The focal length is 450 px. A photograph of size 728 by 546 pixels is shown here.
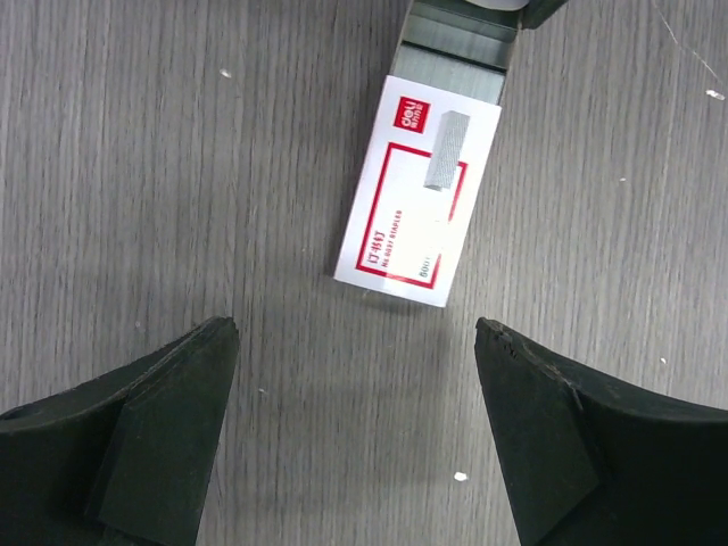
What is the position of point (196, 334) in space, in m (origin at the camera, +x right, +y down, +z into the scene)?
(-0.047, 0.017, 0.124)

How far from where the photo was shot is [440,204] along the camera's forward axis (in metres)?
0.145

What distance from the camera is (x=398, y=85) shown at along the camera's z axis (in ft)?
0.466

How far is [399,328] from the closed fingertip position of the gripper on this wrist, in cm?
2.4

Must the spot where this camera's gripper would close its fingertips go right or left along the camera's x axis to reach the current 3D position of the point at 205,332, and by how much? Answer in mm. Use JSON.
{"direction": "left", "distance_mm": 42}

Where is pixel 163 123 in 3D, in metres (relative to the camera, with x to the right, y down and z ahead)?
(-0.070, -0.053, 0.153)

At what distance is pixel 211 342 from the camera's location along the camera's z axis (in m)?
0.123

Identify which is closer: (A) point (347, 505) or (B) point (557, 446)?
(B) point (557, 446)

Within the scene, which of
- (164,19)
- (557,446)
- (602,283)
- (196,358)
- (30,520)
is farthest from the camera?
(602,283)

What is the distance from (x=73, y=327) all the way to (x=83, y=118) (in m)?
0.071

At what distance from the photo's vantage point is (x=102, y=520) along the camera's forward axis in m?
0.072

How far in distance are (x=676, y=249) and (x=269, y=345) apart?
0.168 metres

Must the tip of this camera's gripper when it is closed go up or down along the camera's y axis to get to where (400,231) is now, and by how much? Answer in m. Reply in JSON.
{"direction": "up", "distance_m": 0.032}

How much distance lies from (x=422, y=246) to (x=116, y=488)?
104 mm

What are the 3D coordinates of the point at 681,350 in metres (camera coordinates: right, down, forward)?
(0.132, 0.031, 0.184)

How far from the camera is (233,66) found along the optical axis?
15.6 cm

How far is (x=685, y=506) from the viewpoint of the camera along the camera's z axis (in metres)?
0.059

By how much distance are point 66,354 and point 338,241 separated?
0.102 meters

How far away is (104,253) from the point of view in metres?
0.152

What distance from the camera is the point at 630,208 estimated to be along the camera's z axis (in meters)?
0.178

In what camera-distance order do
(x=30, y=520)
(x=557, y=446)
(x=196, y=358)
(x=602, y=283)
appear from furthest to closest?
(x=602, y=283), (x=196, y=358), (x=557, y=446), (x=30, y=520)

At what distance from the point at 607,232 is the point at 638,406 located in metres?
0.121

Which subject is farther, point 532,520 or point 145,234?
point 145,234

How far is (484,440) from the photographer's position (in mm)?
174

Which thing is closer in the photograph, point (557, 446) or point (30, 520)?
point (30, 520)

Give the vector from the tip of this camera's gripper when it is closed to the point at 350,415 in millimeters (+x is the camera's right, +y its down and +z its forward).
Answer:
(-2, 34, 17)

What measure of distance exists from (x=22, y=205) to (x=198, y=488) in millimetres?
112
